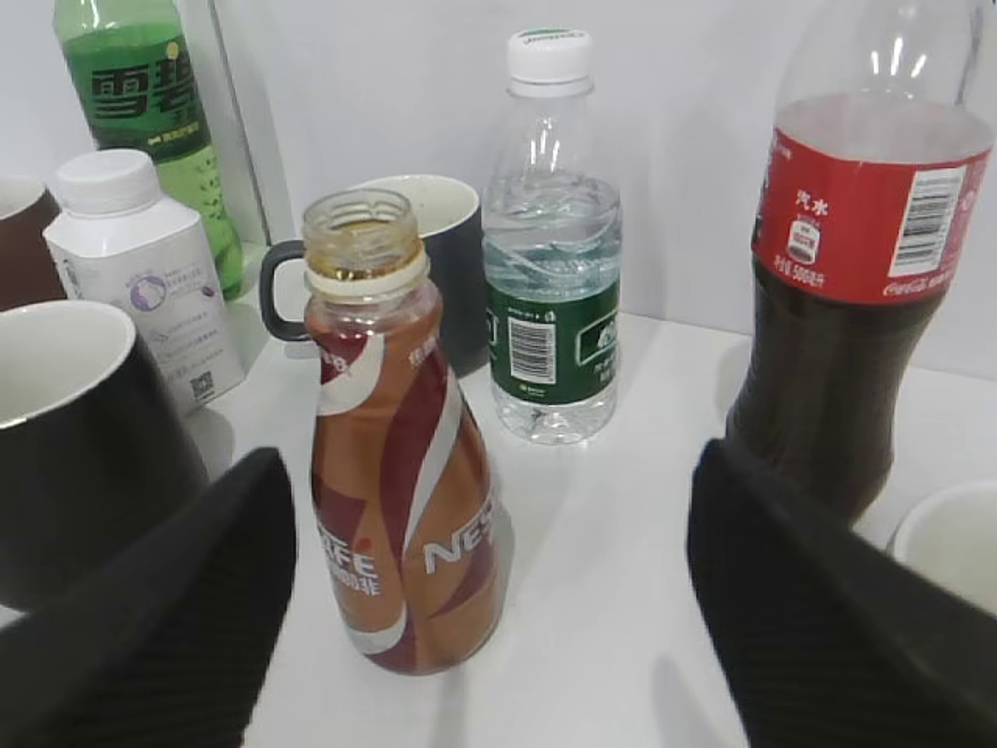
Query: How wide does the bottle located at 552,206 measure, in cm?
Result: About 5.5 cm
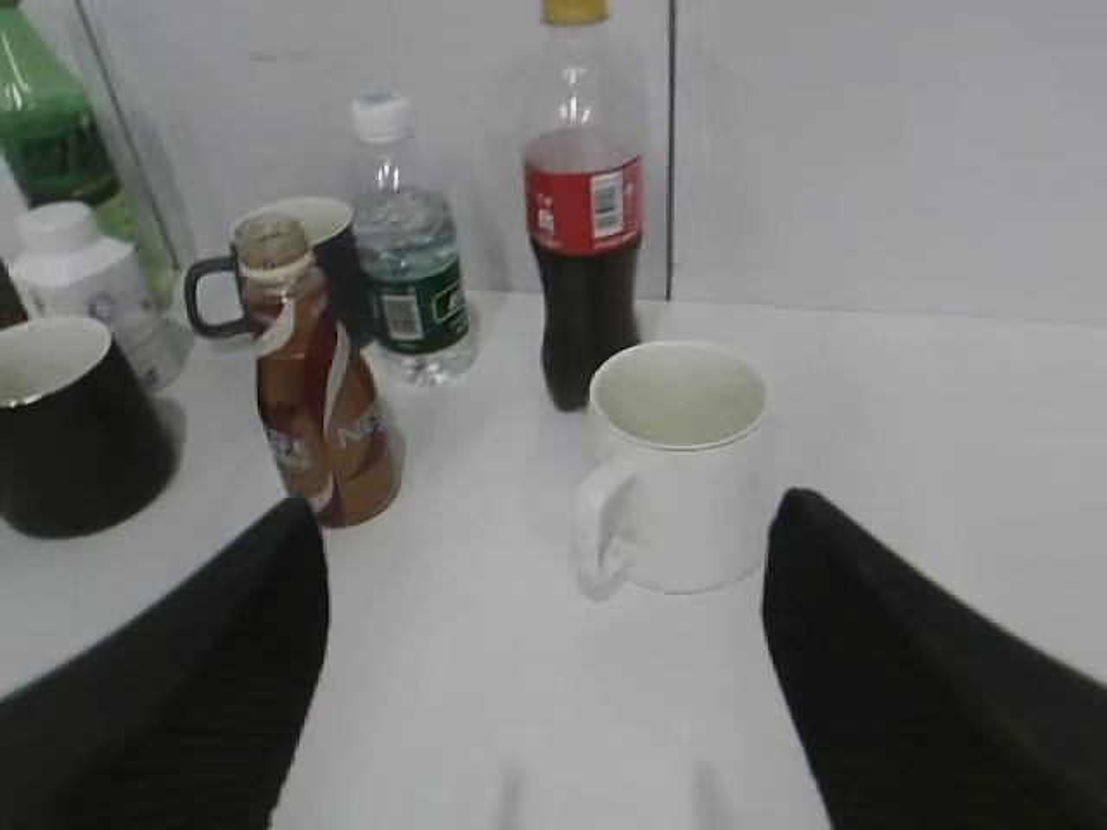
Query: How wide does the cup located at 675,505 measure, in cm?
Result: About 7.2 cm
